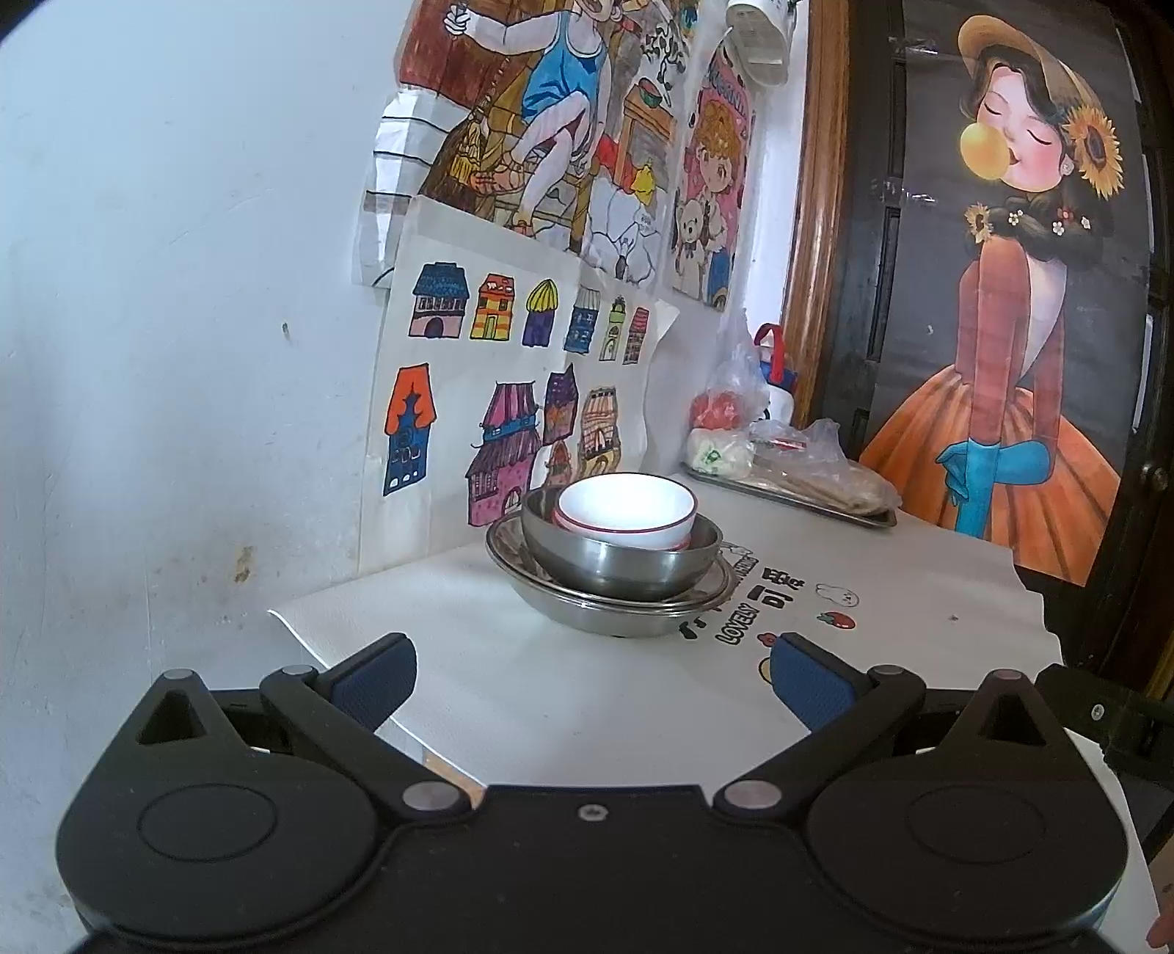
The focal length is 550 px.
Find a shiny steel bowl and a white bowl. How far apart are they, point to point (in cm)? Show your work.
Shiny steel bowl: pixel (596, 568), depth ≈ 30.3 cm
White bowl: pixel (646, 511), depth ≈ 34.1 cm
Difference in the image plane ≈ 4.4 cm
Depth difference = 34.1 - 30.3 = 3.8 cm
Total distance = sqrt(difference in the image plane^2 + depth difference^2) = sqrt(4.4^2 + 3.8^2) = 5.8 cm
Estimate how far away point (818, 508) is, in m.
0.667
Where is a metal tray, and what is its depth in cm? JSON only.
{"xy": [878, 521], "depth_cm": 64.3}
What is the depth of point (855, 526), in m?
0.649
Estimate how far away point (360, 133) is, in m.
0.225
